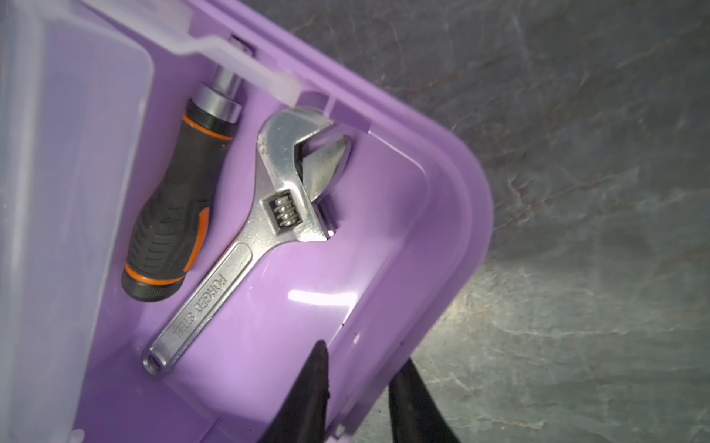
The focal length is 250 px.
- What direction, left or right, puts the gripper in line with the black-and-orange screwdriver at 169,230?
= left
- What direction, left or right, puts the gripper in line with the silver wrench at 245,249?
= left
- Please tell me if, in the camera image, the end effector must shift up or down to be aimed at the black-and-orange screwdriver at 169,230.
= up
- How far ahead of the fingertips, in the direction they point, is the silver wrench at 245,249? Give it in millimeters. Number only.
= 57
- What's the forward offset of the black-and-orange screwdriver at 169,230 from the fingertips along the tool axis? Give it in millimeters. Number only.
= 45
